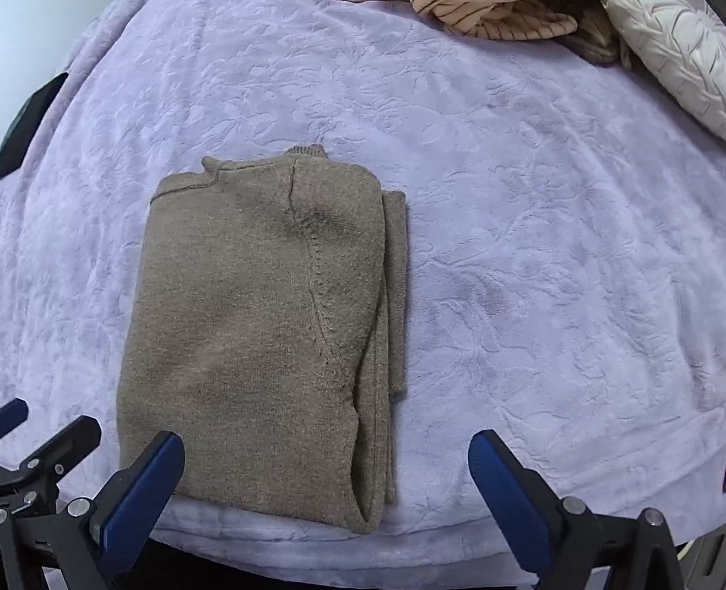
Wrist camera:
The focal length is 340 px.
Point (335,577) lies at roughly 8.3 in from the camera.
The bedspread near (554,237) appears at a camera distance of 9.8 in.
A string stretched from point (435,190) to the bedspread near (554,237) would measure 4.2 in.
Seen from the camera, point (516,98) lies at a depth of 11.6 in.
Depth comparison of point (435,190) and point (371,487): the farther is point (435,190).
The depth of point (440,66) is 12.5 in.
